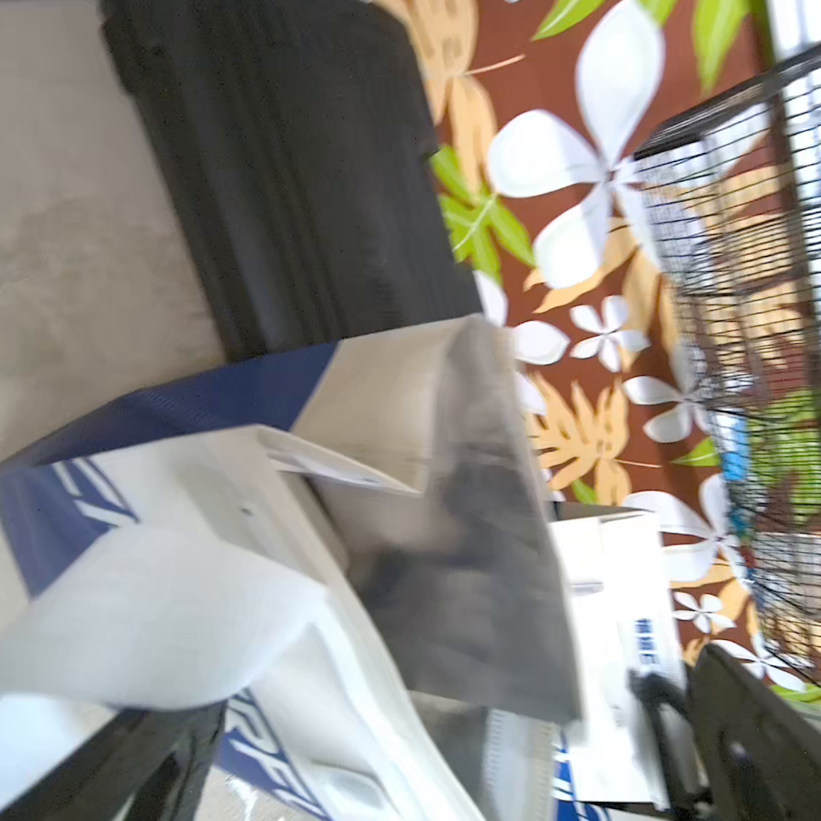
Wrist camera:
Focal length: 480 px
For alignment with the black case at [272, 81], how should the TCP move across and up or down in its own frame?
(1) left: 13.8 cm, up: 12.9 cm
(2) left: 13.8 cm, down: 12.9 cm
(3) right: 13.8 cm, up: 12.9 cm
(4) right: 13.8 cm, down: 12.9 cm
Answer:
1
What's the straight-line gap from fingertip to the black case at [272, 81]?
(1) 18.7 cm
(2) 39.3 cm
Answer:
2
